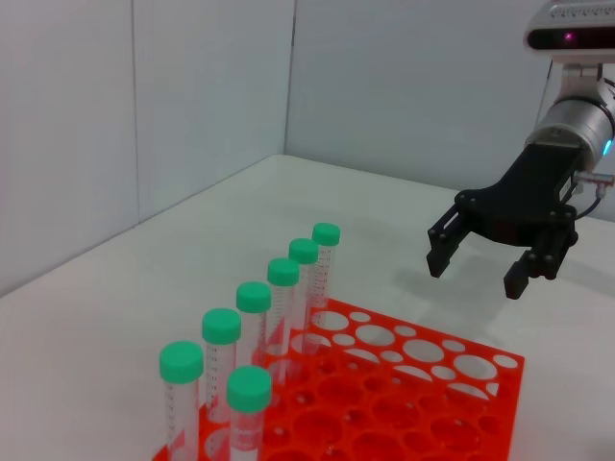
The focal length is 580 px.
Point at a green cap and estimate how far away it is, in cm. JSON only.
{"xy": [248, 389], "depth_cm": 26.7}
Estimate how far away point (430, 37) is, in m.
0.878
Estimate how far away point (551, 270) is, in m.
0.446
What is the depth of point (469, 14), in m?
0.847
